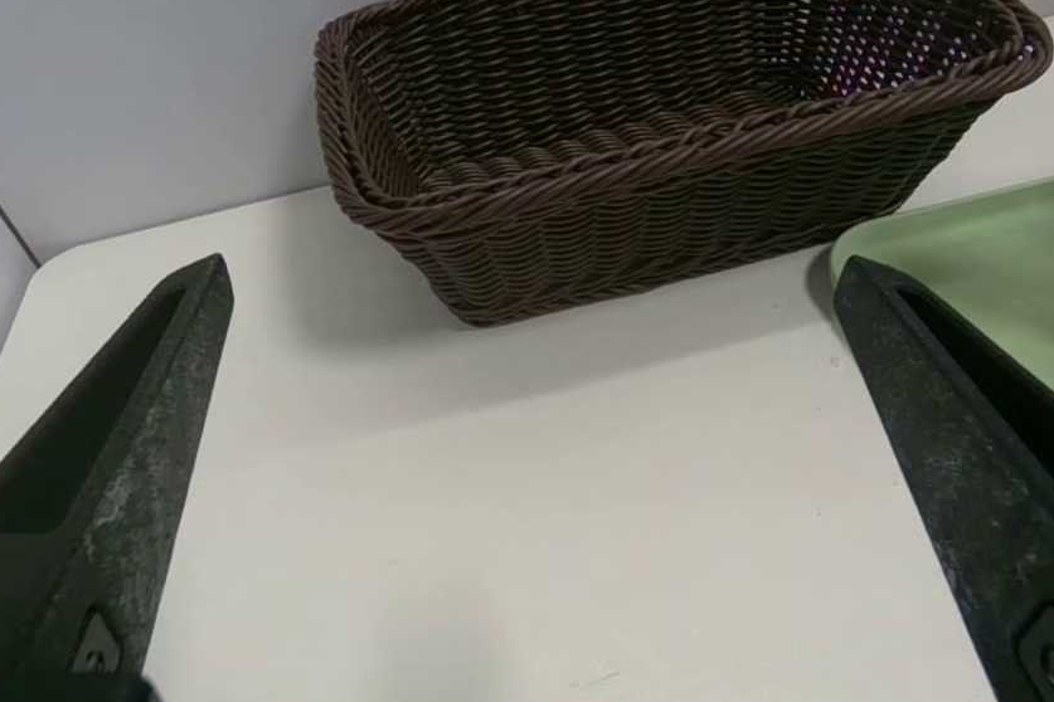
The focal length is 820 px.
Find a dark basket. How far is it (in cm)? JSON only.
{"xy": [622, 116], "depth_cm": 48.6}
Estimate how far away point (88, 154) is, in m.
0.482
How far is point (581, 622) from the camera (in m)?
0.281
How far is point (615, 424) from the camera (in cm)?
33.9
